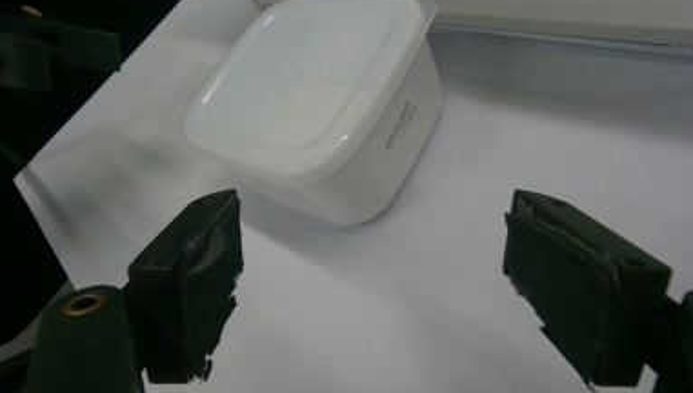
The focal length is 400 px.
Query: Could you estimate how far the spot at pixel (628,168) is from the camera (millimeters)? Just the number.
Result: 173
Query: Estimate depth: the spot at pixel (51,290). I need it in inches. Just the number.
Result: 49.3
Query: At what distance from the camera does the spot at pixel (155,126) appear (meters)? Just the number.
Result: 0.366
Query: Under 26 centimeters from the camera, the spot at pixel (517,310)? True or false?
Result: true
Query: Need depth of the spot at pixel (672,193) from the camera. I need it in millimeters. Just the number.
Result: 161
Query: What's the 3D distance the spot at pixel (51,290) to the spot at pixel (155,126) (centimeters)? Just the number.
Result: 123.3
